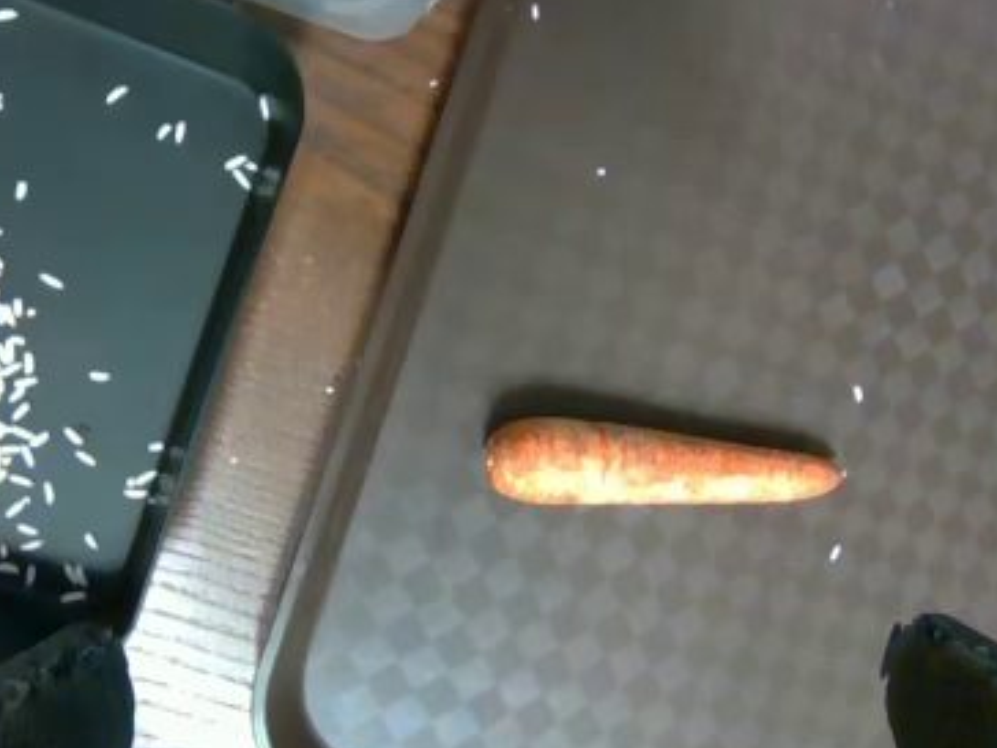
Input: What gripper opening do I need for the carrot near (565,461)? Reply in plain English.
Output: The carrot near (565,461): about 2.3 cm.
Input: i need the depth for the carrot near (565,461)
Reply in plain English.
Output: The depth is 28.3 cm.
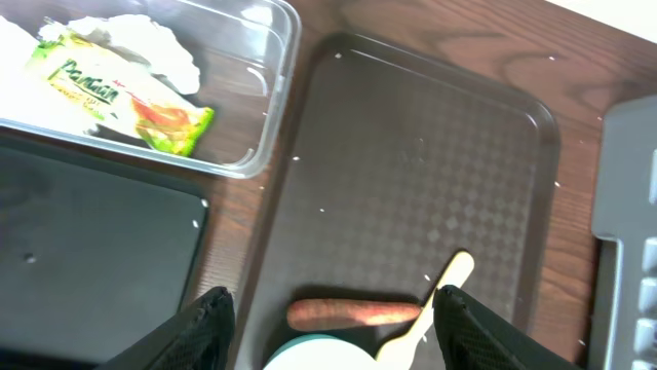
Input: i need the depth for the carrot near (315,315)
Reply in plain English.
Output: The depth is 29.6 cm.
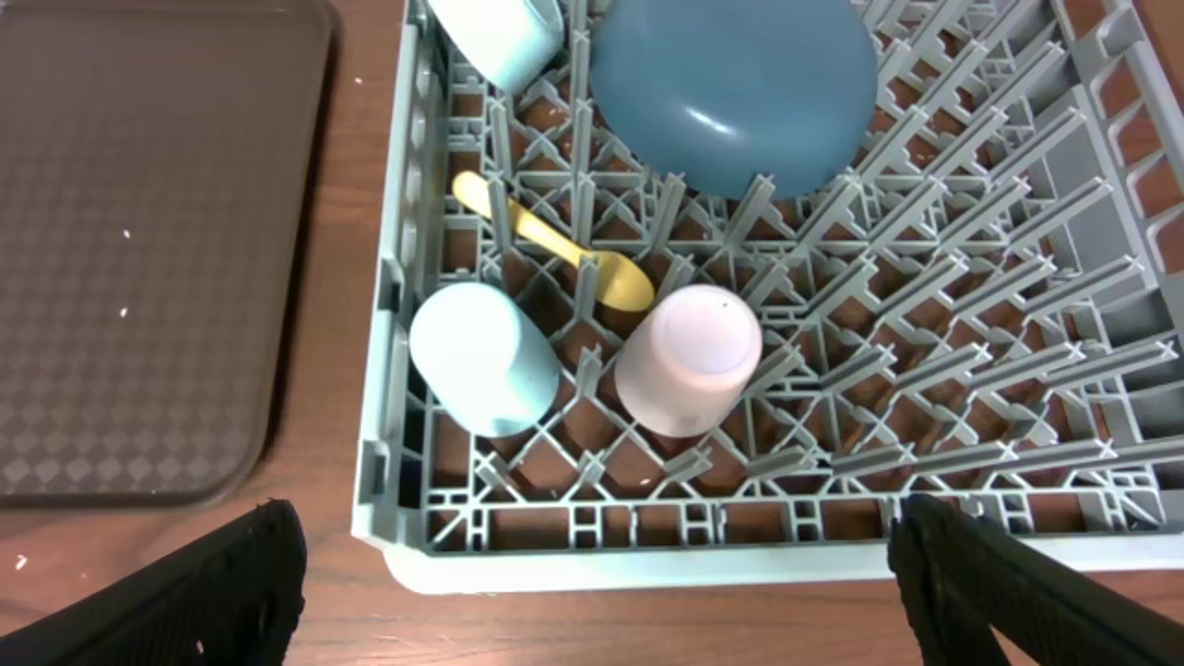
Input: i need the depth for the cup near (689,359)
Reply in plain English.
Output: The depth is 29.1 cm.
